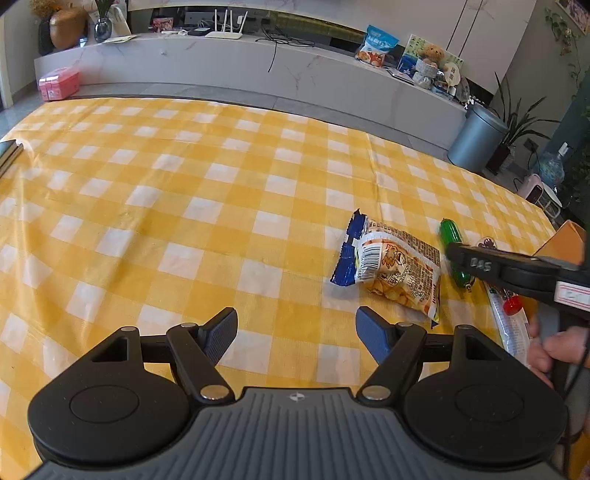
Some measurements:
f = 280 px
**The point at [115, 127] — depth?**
277 millimetres

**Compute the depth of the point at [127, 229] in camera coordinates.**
193 millimetres

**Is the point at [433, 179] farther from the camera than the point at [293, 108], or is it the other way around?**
the point at [293, 108]

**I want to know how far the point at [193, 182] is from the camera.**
241 millimetres

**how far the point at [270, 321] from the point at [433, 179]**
305 millimetres

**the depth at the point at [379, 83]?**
1200 millimetres

